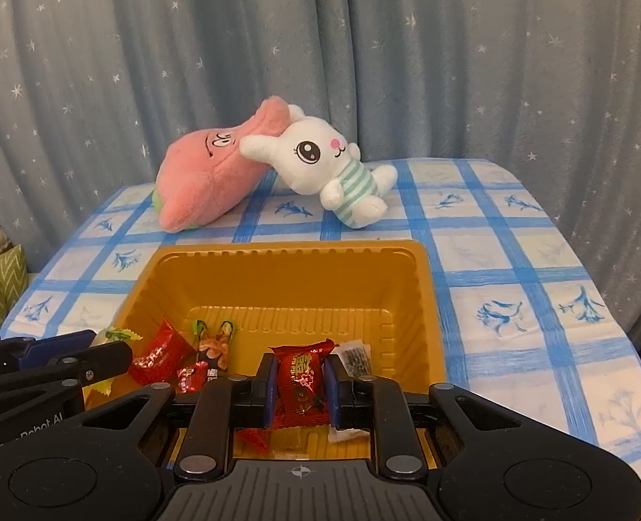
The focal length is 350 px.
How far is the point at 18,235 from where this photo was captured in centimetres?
81.6

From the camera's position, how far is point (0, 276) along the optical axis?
649 millimetres

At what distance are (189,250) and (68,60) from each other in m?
0.618

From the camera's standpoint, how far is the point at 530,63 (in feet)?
1.703

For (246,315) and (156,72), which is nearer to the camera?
(246,315)

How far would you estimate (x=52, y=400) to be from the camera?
0.289ft

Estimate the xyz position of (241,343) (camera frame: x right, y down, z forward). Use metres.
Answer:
(-0.076, 0.079, 0.325)

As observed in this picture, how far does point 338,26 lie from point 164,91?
35.8cm

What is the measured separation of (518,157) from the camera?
0.649 metres

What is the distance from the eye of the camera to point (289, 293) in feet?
1.128

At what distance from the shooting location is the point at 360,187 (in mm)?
422

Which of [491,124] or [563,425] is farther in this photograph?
[491,124]

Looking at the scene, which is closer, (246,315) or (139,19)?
(246,315)

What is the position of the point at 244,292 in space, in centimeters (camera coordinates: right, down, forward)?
(-7.7, 3.3, 34.9)

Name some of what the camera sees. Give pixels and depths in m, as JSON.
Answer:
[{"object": "orange plastic tray", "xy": [282, 265], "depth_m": 0.329}, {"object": "red candy", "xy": [301, 381], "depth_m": 0.130}]

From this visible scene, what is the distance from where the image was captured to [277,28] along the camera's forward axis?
47.9cm

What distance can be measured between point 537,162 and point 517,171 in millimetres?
52
